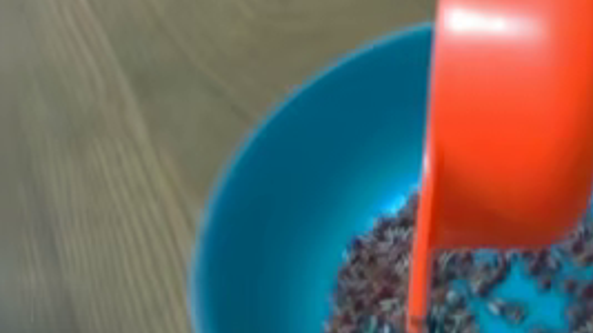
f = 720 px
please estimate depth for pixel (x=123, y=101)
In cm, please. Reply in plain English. The camera is 49.1 centimeters from pixel (x=123, y=101).
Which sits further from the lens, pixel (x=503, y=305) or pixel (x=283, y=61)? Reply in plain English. Pixel (x=283, y=61) is further away.
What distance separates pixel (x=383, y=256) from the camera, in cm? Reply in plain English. 28.3 centimeters, roughly.
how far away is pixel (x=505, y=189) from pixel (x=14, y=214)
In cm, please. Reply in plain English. That's roughly 39.7 centimeters.
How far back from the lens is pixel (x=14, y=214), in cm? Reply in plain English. It's 45.3 centimeters away.
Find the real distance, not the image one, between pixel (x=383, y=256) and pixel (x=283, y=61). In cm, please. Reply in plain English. approx 20.9 centimeters
